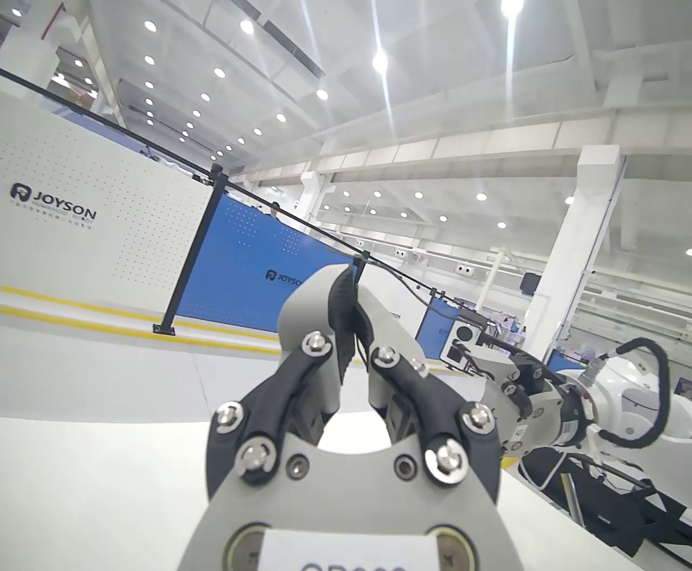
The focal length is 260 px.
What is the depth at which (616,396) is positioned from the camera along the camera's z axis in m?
0.21

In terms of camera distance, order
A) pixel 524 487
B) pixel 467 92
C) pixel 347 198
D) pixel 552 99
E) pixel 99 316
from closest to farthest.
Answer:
pixel 524 487
pixel 99 316
pixel 552 99
pixel 467 92
pixel 347 198

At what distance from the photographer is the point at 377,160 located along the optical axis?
18.755 ft

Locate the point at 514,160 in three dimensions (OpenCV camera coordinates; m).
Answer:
(2.812, -2.172, 4.340)

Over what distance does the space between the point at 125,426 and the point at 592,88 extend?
17.756ft

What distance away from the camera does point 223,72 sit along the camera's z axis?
4916mm

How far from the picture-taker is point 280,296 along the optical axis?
224.2cm

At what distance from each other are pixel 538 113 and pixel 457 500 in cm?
551.4

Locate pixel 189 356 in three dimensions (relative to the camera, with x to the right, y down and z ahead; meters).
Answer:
(-1.063, 0.462, 1.658)

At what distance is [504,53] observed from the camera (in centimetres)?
328.3

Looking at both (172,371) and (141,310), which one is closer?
(172,371)

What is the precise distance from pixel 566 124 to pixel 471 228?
2612mm

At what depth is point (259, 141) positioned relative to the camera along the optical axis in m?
6.67

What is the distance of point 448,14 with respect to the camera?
3091 mm

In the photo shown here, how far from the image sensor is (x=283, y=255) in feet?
7.01

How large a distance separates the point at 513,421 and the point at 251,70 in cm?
655.2

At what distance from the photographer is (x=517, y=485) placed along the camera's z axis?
1.737 feet

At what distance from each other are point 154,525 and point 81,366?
1.46 meters

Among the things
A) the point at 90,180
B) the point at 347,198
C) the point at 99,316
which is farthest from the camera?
the point at 347,198

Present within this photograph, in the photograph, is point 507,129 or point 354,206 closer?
point 507,129

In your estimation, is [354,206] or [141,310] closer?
[141,310]

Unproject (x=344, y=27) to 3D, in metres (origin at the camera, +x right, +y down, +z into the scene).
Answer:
(-0.122, -3.914, 3.689)

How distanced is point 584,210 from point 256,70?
241.30 inches
